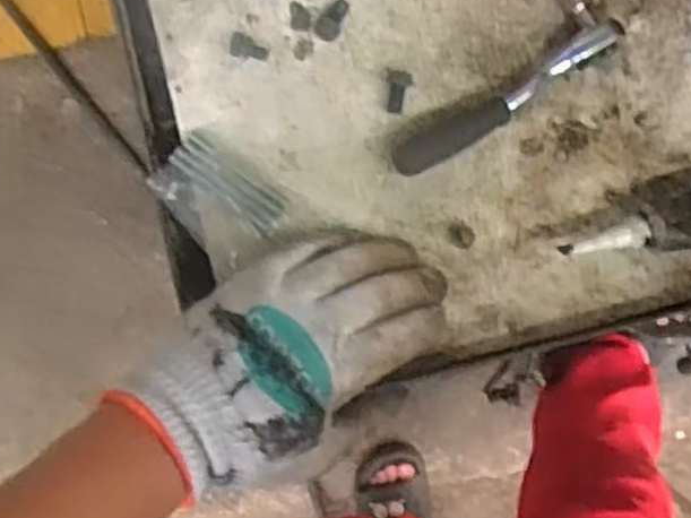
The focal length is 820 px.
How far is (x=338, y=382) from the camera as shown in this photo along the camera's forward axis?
15.83 inches

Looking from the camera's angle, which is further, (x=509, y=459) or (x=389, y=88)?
(x=509, y=459)

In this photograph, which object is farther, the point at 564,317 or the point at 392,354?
the point at 564,317

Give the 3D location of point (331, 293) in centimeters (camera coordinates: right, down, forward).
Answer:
(-0.7, 1.8, 42.0)

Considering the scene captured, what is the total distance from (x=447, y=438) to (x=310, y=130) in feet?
3.030

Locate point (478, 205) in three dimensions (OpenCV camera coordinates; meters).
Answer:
(0.077, -0.031, 0.470)

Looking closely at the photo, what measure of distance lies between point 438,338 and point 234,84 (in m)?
0.184

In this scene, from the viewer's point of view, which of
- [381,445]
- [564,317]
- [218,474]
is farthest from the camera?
[381,445]

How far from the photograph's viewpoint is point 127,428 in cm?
40.4

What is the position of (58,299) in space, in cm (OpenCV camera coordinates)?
(-46.1, 6.5, 135.5)

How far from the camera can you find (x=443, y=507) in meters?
1.313

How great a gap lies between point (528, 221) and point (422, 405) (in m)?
0.850

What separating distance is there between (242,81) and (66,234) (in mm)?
961

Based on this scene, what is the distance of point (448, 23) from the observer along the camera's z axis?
1.574 feet

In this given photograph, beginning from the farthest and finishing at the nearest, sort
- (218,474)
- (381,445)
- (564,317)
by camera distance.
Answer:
(381,445) > (564,317) > (218,474)

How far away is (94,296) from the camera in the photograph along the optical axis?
4.456ft

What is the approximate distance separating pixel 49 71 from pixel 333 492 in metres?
0.794

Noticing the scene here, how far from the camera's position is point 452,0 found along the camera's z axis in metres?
0.482

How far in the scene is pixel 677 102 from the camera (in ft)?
1.562

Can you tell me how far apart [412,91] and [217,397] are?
0.204 m

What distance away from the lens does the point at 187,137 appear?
46.8 centimetres

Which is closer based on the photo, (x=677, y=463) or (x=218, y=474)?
(x=218, y=474)

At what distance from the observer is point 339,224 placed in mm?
469
